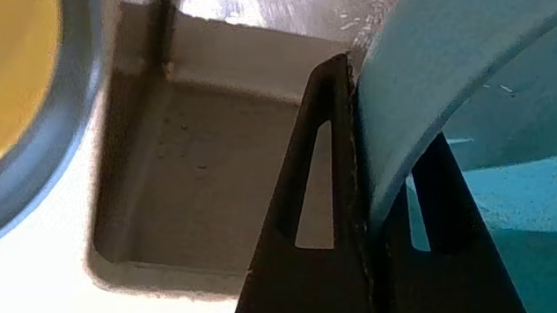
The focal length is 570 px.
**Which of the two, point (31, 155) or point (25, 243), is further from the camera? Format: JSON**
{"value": "point (25, 243)"}

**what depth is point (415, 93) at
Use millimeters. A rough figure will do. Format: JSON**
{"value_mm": 84}

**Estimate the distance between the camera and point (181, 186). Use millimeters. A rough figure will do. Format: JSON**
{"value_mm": 318}

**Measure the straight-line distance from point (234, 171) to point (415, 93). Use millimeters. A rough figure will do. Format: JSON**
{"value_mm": 268}

